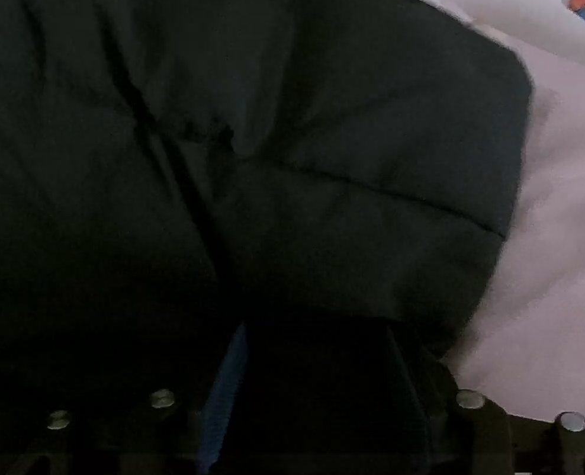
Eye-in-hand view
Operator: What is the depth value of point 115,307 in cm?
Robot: 10.7 centimeters.
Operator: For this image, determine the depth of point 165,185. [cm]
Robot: 12.2 centimeters.
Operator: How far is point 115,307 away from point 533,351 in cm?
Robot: 13.9 centimeters.
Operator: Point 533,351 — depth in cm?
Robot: 9.8 centimeters.
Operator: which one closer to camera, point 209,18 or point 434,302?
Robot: Point 434,302.
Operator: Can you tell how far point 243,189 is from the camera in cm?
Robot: 12.0 centimeters.
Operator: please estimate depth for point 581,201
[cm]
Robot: 12.6 centimeters.
